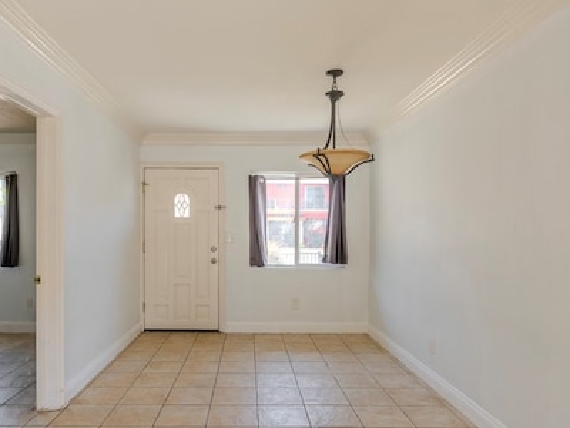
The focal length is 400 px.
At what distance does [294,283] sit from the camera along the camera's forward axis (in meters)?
4.82

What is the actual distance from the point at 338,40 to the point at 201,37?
31.7 inches

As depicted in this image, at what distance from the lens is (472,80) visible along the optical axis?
109 inches

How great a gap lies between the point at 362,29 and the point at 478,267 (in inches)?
63.2

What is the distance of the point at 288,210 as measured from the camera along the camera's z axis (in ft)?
16.2

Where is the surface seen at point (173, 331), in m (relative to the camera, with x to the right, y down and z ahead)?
(-1.37, 1.43, 4.72)

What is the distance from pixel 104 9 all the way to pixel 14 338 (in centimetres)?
403

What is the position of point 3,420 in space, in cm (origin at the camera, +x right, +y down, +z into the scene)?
(-184, 134, 241)

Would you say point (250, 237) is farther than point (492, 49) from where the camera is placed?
Yes

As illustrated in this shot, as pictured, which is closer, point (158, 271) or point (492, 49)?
point (492, 49)

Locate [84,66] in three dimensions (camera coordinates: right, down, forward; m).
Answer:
(-1.39, -1.02, 2.74)

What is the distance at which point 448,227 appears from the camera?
303 centimetres

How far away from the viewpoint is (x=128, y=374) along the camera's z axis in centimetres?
328

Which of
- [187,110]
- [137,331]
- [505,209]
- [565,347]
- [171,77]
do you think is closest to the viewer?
[565,347]

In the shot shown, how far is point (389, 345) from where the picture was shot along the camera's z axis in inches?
163

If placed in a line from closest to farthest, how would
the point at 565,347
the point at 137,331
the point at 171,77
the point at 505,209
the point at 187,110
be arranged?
the point at 565,347
the point at 505,209
the point at 171,77
the point at 187,110
the point at 137,331

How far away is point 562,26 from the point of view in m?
2.03

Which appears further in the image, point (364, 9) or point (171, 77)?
point (171, 77)

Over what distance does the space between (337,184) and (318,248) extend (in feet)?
2.65

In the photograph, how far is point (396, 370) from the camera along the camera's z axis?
11.8 ft

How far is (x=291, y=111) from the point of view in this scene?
388 cm

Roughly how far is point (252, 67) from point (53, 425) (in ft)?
8.82

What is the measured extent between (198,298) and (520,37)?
3884 millimetres
